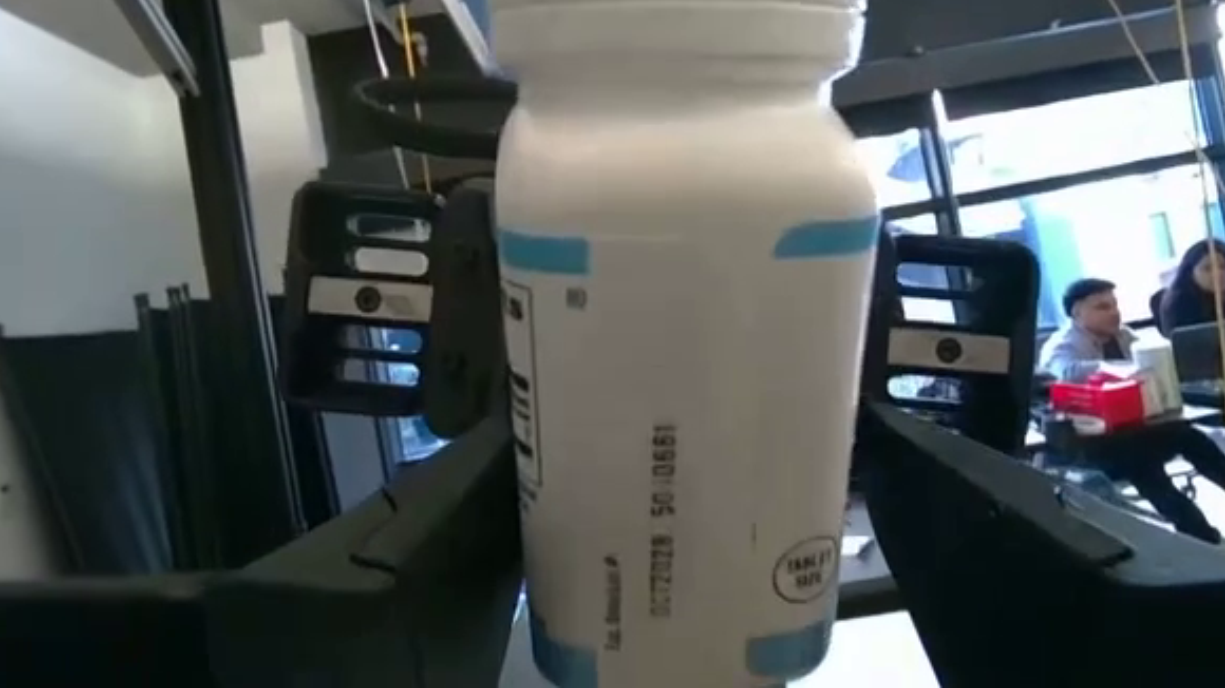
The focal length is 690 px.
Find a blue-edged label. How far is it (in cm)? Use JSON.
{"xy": [835, 237], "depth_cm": 6.8}
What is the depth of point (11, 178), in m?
2.593
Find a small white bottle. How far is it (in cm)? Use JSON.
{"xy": [689, 222], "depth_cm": 6.5}
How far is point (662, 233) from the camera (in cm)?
6.5
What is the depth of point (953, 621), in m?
0.079
